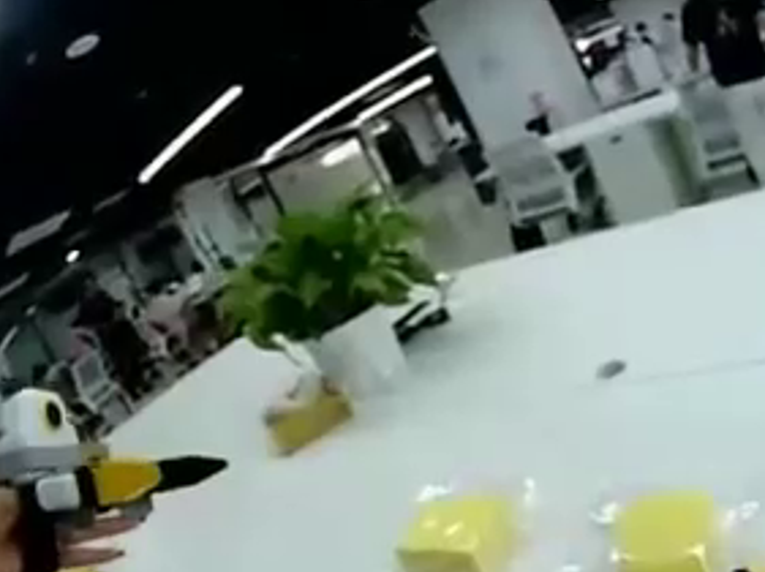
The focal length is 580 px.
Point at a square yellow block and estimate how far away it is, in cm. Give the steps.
Position in the image: (458, 540)
Edges: (398, 543), (513, 543)
Span in the image = 513 − 398 = 115 px
True span ≈ 9.7 cm
Distance = focal length × true span / span in the image = 580 × 9.7 / 115 = 48.9 cm
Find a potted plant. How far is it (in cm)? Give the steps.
Position in the image: (333, 268)
Edges: (303, 345), (383, 202)
Span in the image = √((383 − 303)² + (345 − 202)²) = 164 px
True span ≈ 27.1 cm
Distance = focal length × true span / span in the image = 580 × 27.1 / 164 = 95.8 cm
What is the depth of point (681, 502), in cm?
36.1
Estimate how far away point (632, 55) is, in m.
5.003
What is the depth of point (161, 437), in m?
1.373
